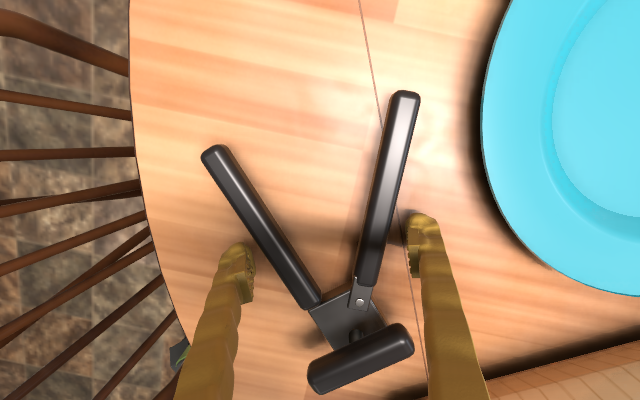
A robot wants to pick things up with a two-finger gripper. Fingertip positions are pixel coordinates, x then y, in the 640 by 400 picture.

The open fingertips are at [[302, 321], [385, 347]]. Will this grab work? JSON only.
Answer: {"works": true}

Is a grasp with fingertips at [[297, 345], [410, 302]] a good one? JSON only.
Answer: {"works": true}

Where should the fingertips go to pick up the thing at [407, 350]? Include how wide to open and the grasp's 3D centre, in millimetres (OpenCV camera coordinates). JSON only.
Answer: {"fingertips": [[304, 360], [417, 310]], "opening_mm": 87, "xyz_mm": [27, 93, 181]}

